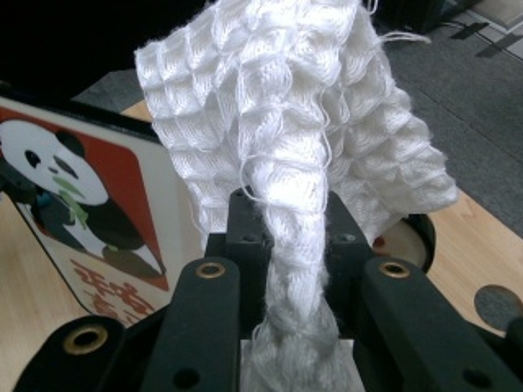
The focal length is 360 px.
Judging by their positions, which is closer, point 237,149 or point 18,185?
point 237,149

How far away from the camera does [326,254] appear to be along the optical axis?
8.2 centimetres

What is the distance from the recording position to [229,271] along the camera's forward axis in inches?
2.74

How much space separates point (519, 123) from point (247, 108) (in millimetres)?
1518

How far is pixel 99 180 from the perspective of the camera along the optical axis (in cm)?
21.5

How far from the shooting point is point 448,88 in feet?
4.50

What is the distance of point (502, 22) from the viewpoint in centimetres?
151.9

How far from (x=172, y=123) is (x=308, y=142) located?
0.05 metres

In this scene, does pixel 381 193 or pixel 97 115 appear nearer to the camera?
pixel 381 193

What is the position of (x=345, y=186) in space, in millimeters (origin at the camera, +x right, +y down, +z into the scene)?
(31, -3, 131)

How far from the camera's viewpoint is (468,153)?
1.23 meters

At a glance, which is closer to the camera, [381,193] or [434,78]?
[381,193]

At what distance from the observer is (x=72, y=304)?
1.416 feet

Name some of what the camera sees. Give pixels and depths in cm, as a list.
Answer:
- white cloth (291, 104): 8.3 cm

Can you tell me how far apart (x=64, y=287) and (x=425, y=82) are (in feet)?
4.66

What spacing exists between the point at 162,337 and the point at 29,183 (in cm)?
24.8

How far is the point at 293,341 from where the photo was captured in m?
0.08

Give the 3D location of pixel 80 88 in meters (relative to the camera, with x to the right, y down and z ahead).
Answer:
(-0.686, -0.407, 1.325)
